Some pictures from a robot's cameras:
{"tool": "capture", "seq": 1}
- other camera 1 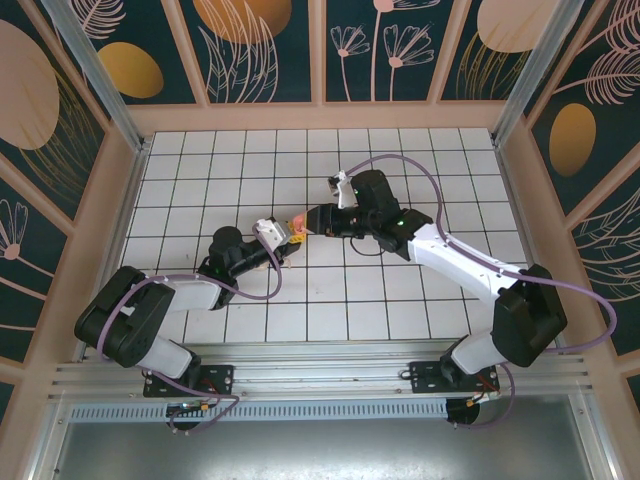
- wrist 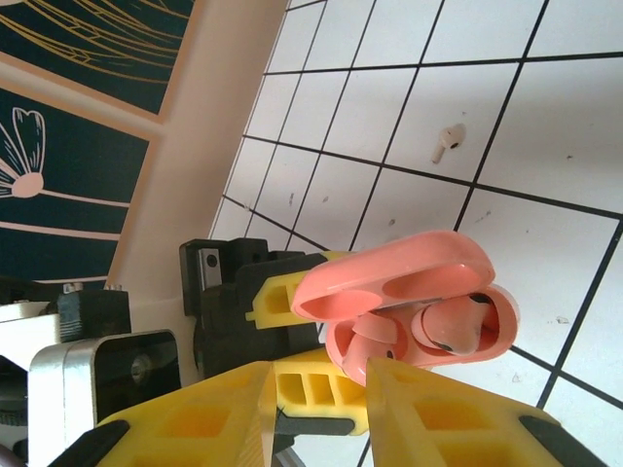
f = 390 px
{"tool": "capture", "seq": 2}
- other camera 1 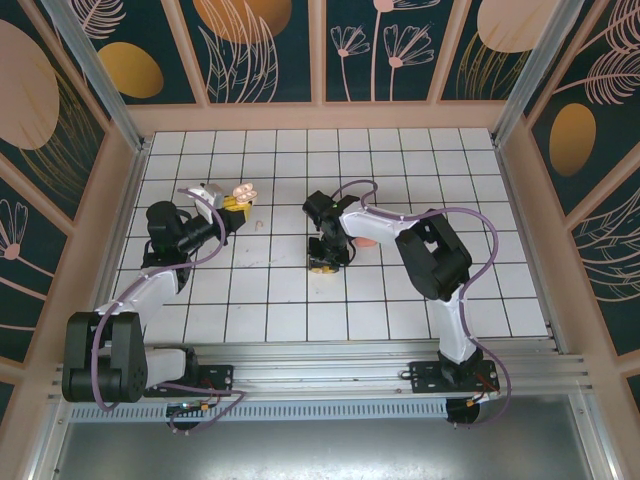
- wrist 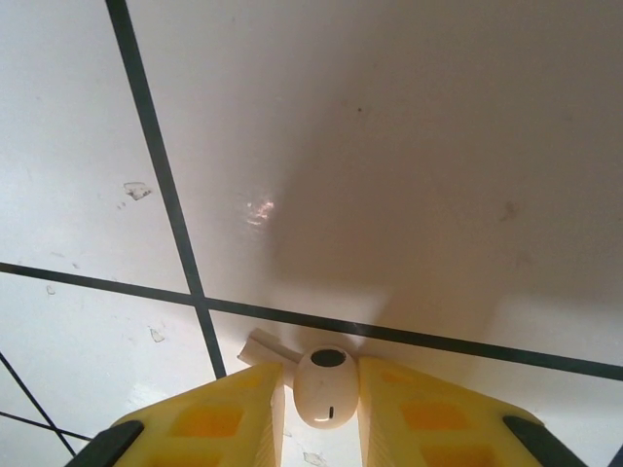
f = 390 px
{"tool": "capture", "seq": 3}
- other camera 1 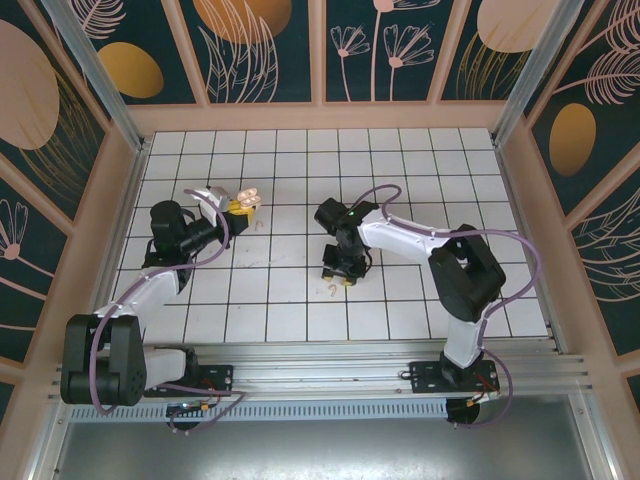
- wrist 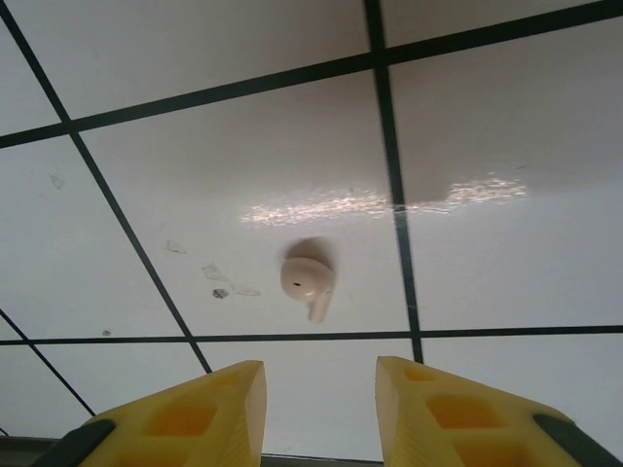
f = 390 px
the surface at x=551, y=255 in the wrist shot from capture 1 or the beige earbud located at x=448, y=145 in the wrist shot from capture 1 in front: The surface at x=551, y=255 in the wrist shot from capture 1.
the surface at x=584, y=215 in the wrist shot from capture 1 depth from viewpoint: 239 millimeters.
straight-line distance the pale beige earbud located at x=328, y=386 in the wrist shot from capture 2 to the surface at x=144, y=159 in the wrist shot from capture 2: 62 millimeters.
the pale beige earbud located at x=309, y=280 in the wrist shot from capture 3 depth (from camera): 132 millimeters.
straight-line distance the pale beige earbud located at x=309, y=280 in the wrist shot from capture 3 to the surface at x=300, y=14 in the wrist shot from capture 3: 80 millimeters.
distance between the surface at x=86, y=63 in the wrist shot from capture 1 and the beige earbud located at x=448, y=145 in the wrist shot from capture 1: 506 millimeters.
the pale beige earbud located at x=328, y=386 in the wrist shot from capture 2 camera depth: 85 millimeters.
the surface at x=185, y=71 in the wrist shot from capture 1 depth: 604 millimeters.
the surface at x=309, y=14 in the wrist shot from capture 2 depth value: 54 millimeters.
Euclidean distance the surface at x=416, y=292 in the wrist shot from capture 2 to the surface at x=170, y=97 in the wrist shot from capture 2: 58 millimeters.
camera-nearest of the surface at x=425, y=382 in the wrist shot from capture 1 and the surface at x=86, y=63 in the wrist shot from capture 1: The surface at x=425, y=382 in the wrist shot from capture 1.
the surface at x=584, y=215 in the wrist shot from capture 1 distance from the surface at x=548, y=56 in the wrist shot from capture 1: 122 millimeters.
